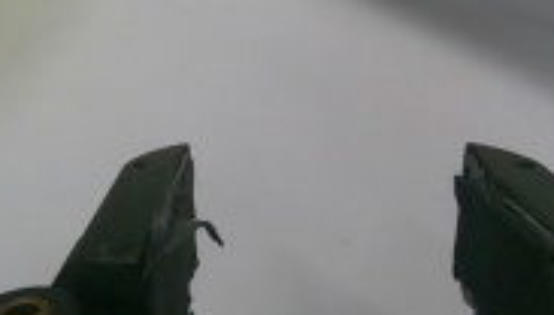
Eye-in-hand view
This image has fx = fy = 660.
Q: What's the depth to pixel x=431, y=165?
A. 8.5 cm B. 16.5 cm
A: B
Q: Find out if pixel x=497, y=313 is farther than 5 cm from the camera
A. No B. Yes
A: B
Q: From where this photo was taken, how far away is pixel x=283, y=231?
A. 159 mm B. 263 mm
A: A
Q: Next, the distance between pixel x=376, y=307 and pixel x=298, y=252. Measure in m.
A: 0.022 m.
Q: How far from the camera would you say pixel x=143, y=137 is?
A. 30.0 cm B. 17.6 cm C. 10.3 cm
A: B
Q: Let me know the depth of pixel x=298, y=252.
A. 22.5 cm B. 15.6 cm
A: B
